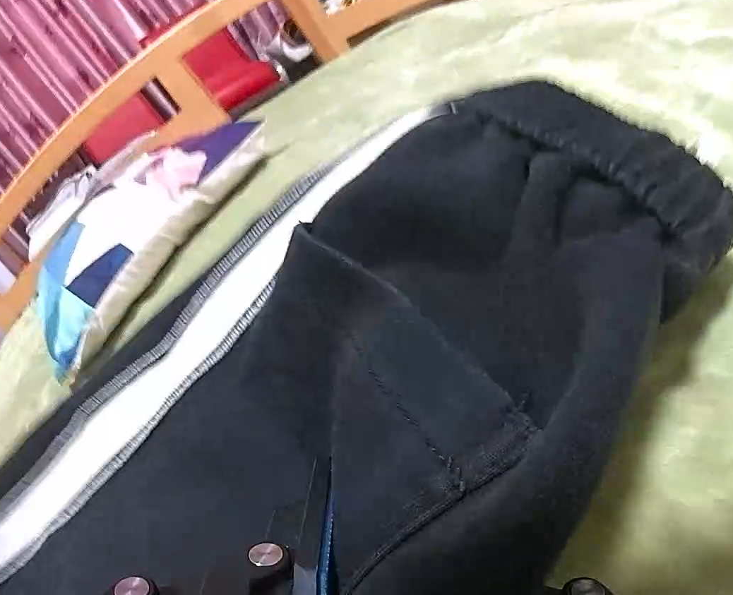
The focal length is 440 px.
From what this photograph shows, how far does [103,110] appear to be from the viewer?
26.03 inches

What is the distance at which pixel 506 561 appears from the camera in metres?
0.069

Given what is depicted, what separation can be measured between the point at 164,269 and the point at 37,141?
197.1 cm

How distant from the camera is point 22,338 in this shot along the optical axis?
2.270 feet

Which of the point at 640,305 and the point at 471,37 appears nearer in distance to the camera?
the point at 640,305

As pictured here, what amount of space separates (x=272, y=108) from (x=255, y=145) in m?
0.275

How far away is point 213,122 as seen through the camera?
75.8 cm

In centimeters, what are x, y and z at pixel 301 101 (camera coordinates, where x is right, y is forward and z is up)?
(-10.2, 65.1, 32.0)

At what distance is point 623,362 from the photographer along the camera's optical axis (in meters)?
0.102

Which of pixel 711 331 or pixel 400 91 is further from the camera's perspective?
pixel 400 91

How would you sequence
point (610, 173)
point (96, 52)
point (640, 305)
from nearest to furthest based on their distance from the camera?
point (640, 305) < point (610, 173) < point (96, 52)

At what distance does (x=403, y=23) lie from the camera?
741mm

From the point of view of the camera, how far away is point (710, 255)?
0.115m

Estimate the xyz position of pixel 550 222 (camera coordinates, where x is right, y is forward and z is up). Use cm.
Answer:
(6.8, 15.1, 2.9)

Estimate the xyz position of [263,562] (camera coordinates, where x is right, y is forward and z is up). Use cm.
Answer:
(-2.0, 7.1, -5.1)

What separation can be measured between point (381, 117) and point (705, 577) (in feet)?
1.457

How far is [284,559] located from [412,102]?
0.432m

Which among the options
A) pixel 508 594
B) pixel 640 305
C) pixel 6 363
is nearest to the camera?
pixel 508 594

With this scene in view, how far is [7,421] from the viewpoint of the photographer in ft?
1.545

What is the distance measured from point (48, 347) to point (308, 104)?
0.486 meters

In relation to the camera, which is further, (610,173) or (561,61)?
(561,61)

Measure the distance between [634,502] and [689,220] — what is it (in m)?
0.095

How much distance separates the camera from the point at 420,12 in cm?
77.8
